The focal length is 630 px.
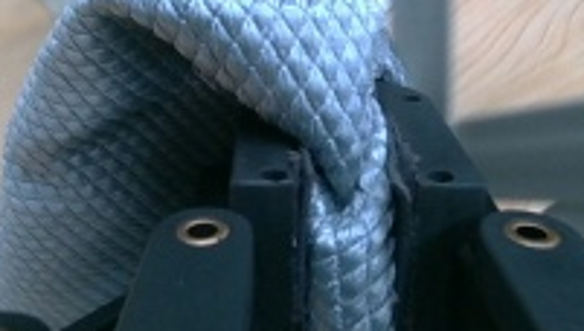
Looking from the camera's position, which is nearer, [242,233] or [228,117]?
[242,233]

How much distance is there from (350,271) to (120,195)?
46mm

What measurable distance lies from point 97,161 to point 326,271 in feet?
0.143

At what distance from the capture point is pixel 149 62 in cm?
9.3

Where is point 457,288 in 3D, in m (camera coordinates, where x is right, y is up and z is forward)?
(0.020, -0.015, 0.081)

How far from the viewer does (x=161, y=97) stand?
97 millimetres

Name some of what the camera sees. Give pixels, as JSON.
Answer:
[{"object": "bunched silver quilted cloth", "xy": [204, 85]}]

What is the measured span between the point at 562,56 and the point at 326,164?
0.238 m

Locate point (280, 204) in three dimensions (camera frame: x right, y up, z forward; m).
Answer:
(-0.002, -0.005, 0.077)

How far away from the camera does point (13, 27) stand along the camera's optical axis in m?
0.227

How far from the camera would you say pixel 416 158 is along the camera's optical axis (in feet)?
0.275

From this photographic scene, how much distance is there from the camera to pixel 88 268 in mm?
117

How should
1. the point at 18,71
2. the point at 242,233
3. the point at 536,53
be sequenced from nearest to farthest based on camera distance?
the point at 242,233 → the point at 18,71 → the point at 536,53

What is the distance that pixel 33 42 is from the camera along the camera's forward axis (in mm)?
226

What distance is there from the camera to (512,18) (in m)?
0.295

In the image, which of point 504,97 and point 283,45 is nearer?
point 283,45

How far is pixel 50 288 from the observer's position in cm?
12.0

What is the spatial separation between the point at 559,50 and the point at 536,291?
25.5 centimetres
